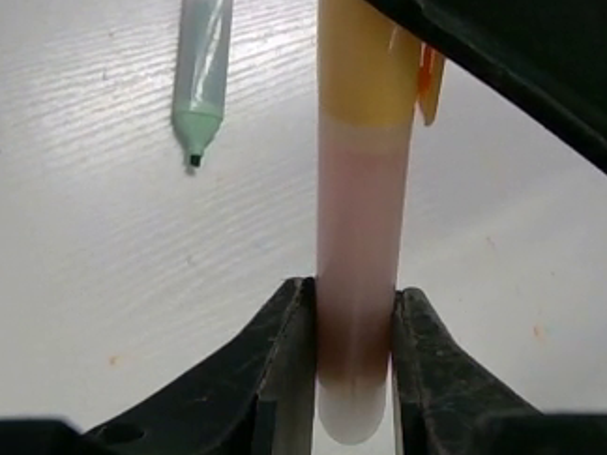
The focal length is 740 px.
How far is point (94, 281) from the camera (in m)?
0.332
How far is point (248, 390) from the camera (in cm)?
8.9
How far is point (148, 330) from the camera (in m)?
0.338
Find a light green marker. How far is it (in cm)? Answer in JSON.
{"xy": [205, 27], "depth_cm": 37.3}
